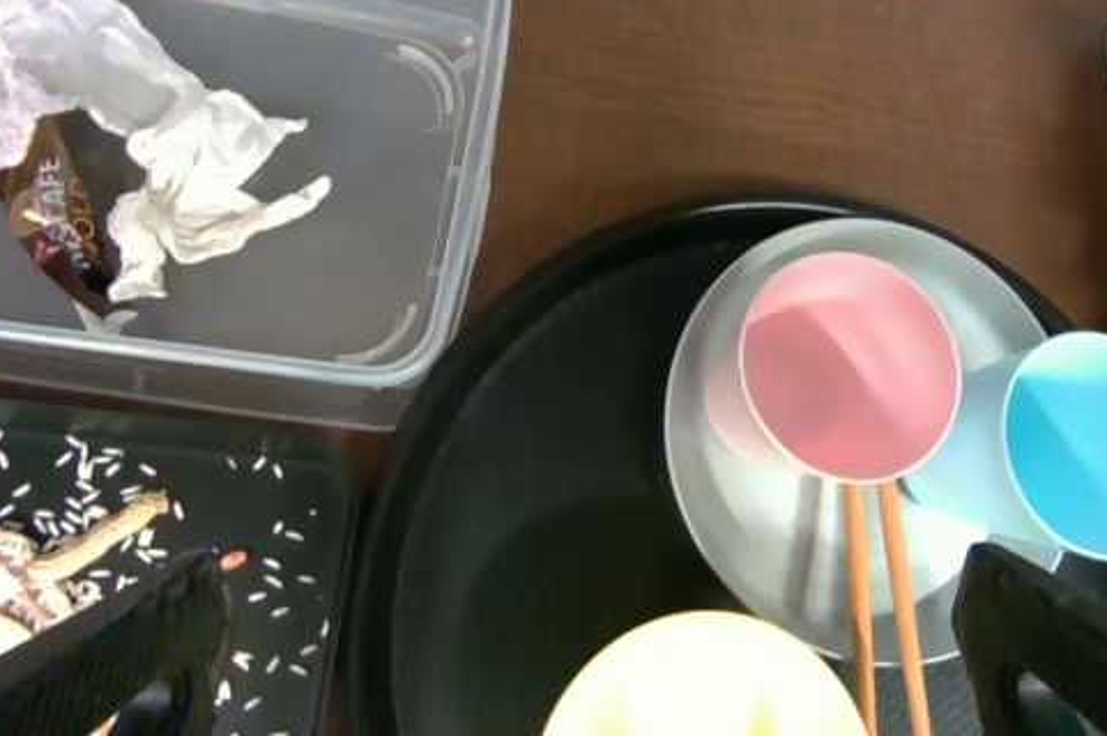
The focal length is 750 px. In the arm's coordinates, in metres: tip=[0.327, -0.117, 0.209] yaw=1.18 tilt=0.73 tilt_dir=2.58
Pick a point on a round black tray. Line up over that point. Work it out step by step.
Round black tray: at (530, 553)
Spot straight below the gripper: (514, 540)
Gap right in the picture ≈ 0.006 m
Gap up in the picture ≈ -0.005 m
Picture right, in the arm's axes = (cos(yaw), sin(yaw)) = (cos(1.18), sin(1.18)) = (0.381, 0.925)
Picture up, in the arm's axes = (-sin(yaw), cos(yaw)) = (-0.925, 0.381)
Move = gap right * picture right + gap up * picture up = 0.006 * (0.381, 0.925) + (-0.005) * (-0.925, 0.381) = (0.007, 0.004) m
Goal = tip + move = (0.327, -0.117) + (0.007, 0.004) = (0.334, -0.113) m
Length of the move = sqrt(0.007^2 + 0.004^2) = 0.008 m
Lined up before moving (within 0.02 m)? 0.008 < 0.02, so yes
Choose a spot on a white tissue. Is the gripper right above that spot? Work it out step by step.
White tissue: at (17, 47)
Spot straight below the gripper: (514, 540)
Gap right in the picture ≈ -0.192 m
Gap up in the picture ≈ 0.175 m
Picture right, in the arm's axes = (cos(yaw), sin(yaw)) = (cos(1.18), sin(1.18)) = (0.381, 0.925)
Picture up, in the arm's axes = (-sin(yaw), cos(yaw)) = (-0.925, 0.381)
Move = gap right * picture right + gap up * picture up = -0.192 * (0.381, 0.925) + 0.175 * (-0.925, 0.381) = (-0.235, -0.111) m
Goal = tip + move = (0.327, -0.117) + (-0.235, -0.111) = (0.092, -0.228) m
Length of the move = sqrt((-0.235)^2 + (-0.111)^2) = 0.260 m
Lined up (within 0.02 m)? 0.260 >= 0.02, so no
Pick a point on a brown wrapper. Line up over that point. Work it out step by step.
Brown wrapper: at (37, 187)
Spot straight below the gripper: (514, 540)
Gap right in the picture ≈ -0.181 m
Gap up in the picture ≈ 0.123 m
Picture right, in the arm's axes = (cos(yaw), sin(yaw)) = (cos(1.18), sin(1.18)) = (0.381, 0.925)
Picture up, in the arm's axes = (-sin(yaw), cos(yaw)) = (-0.925, 0.381)
Move = gap right * picture right + gap up * picture up = -0.181 * (0.381, 0.925) + 0.123 * (-0.925, 0.381) = (-0.183, -0.121) m
Goal = tip + move = (0.327, -0.117) + (-0.183, -0.121) = (0.144, -0.238) m
Length of the move = sqrt((-0.183)^2 + (-0.121)^2) = 0.219 m
Lined up before moving (within 0.02 m)? 0.219 >= 0.02, so no
